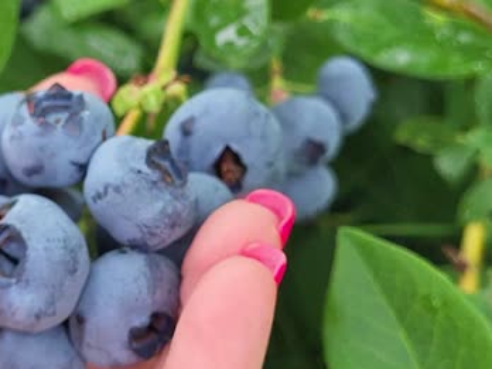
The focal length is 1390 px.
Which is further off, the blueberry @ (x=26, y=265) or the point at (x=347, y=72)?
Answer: The point at (x=347, y=72)
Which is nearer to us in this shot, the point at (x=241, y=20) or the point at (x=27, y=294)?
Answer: The point at (x=27, y=294)
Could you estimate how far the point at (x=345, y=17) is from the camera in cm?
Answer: 24.3 cm
